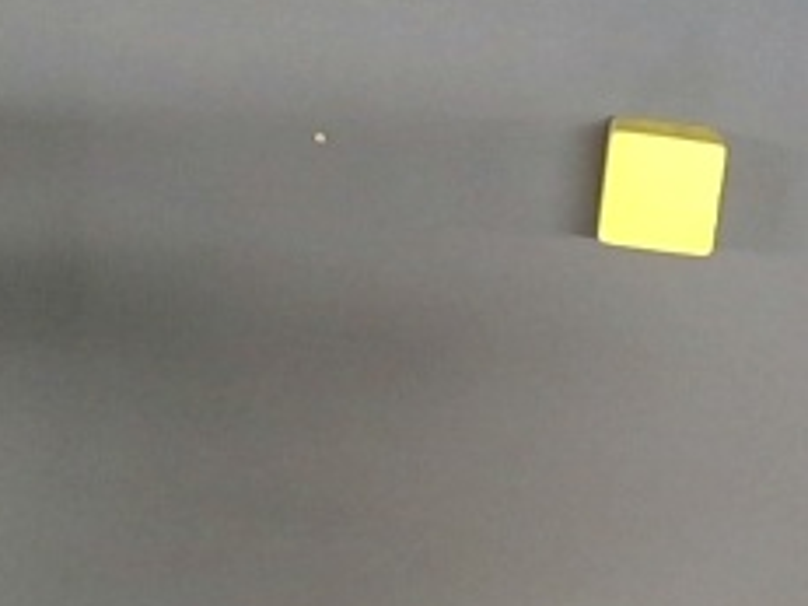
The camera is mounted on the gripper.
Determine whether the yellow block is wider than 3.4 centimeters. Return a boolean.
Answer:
true
